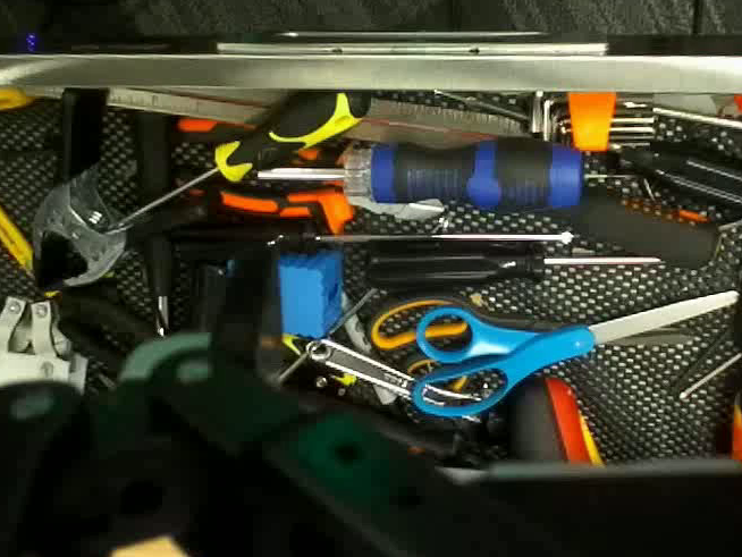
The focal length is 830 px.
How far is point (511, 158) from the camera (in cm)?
47.6
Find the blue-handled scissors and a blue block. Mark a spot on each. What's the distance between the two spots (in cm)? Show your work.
Blue-handled scissors: at (507, 351), depth ~ 53.2 cm
Blue block: at (311, 271), depth ~ 49.5 cm
Offset across the image ~ 13.2 cm
Depth offset = 53.2 - 49.5 = 3.7 cm
Straight-line distance = sqrt(offset across the image**2 + depth offset**2) = sqrt(13.2**2 + 3.7**2) = 13.7 cm
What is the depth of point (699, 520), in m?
0.088
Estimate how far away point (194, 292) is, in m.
0.542
